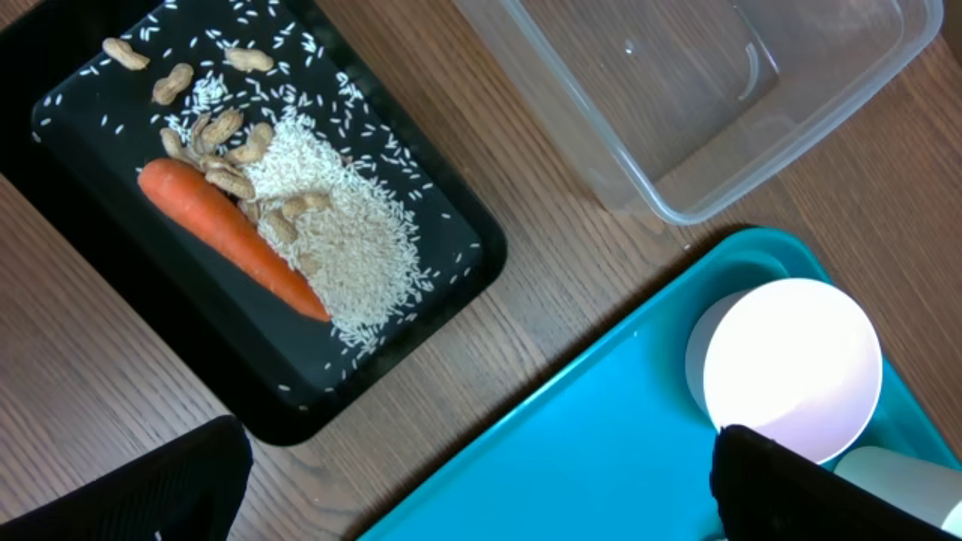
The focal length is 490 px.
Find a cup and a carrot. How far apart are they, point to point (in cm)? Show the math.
Cup: at (783, 353), depth: about 33.2 cm
Carrot: at (188, 200), depth: about 27.9 cm
Gap in the image plane: about 38.8 cm
Depth gap = 33.2 - 27.9 = 5.3 cm
Distance = sqrt(gap in the image plane^2 + depth gap^2) = sqrt(38.8^2 + 5.3^2) = 39.2 cm
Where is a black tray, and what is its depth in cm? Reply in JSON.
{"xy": [172, 290], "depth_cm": 30.2}
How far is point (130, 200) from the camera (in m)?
0.30
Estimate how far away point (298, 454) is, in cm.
32.1
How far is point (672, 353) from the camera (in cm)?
33.9
